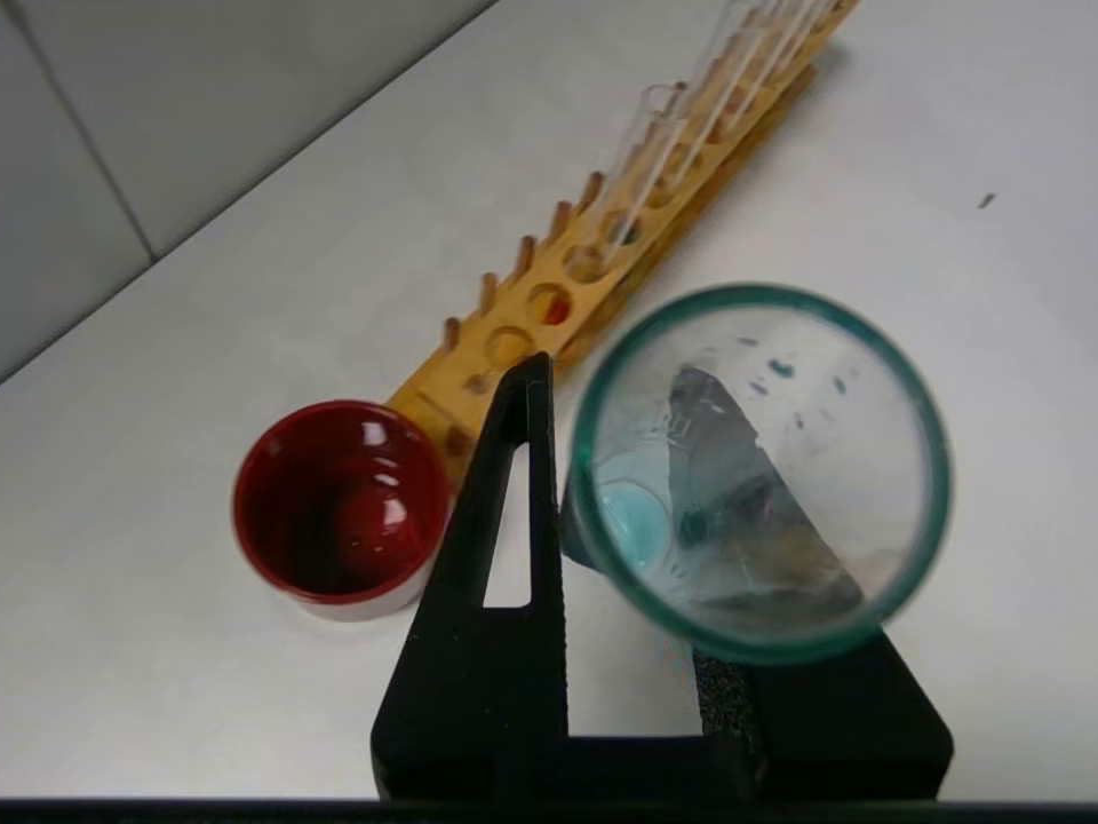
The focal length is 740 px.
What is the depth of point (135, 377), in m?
0.381
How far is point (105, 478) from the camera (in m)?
0.359
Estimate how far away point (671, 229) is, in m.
0.455
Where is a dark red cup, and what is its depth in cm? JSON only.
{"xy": [342, 499], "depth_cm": 36.3}
